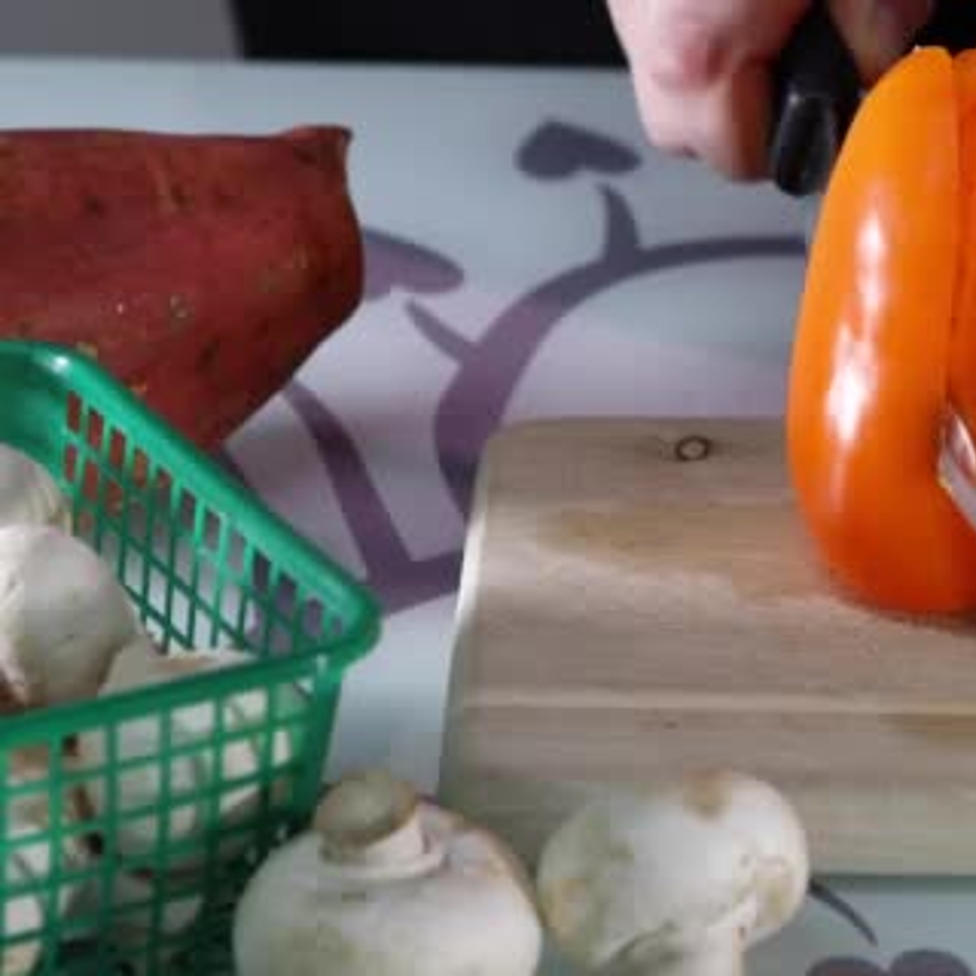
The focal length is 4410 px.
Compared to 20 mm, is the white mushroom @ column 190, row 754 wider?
yes
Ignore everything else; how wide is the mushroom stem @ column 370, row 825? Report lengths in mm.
Approximately 17 mm.
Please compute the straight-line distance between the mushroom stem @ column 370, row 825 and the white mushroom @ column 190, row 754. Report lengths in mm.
About 37 mm.
